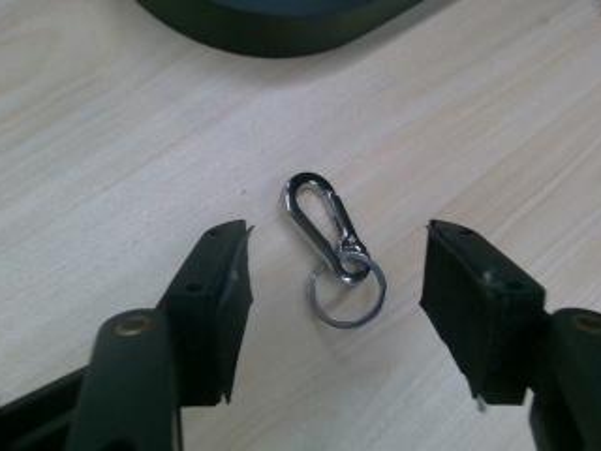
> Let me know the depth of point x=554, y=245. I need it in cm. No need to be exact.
19 centimetres.
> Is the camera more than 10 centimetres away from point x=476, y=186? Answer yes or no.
Yes.
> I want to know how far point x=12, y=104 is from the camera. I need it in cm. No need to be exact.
15 centimetres.
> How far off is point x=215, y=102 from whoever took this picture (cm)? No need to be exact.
16 centimetres.
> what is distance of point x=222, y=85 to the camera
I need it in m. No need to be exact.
0.16 metres.
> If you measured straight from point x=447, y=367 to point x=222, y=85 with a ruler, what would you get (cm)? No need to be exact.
15 centimetres.
